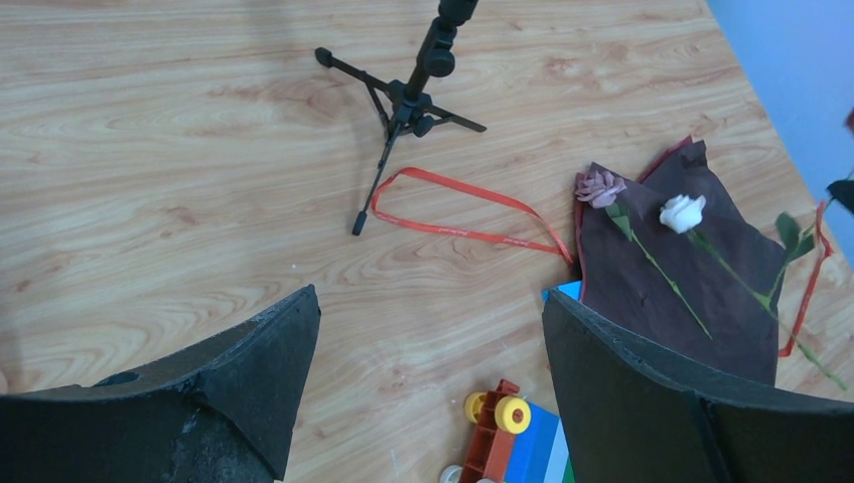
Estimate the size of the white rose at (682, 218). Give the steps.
True size ≈ 4.2 cm
Endpoints: (682, 195), (682, 232)
Apparent size = 232 - 195 = 37 px
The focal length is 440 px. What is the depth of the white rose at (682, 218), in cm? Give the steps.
Depth = focal length × true size / apparent size = 440 × 4.2 / 37 = 49.9 cm
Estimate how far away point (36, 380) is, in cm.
29.7
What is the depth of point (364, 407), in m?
0.361
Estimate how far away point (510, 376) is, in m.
0.411
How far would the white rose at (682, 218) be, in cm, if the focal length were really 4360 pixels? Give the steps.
Depth = focal length × true size / apparent size = 4360 × 4.2 / 37 = 494.9 cm
